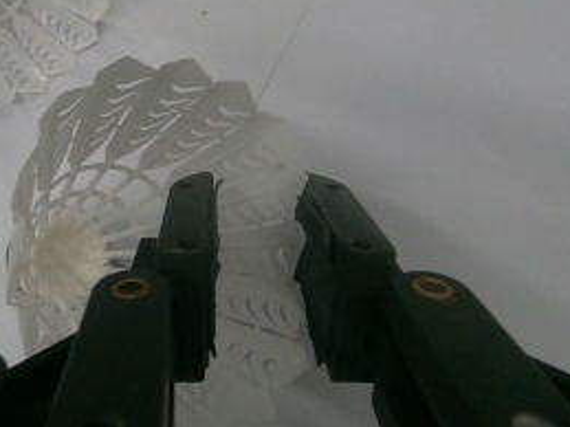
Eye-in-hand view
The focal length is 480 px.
distance from camera to the point at 485,243? Give it in millimetres.

It's roughly 129 mm from the lens.

Work out how far the point at 540,60 is from the point at 392,53. Give it in millimetres.

40 mm or so.

Using depth, how far is the point at 166,304 from the point at 553,82? Give it in millimetres.

~127 mm

Say the depth of the point at 553,82. Give it in millimetres.

142 mm.

Not the pixel distance, the real one: how far is the point at 474,34 from the point at 485,243? Give it in millimetres.

It's about 63 mm.

Work out how much farther the point at 500,18 lies from the camera than the point at 166,304 does. Give it in millimetres.

By about 82 mm.

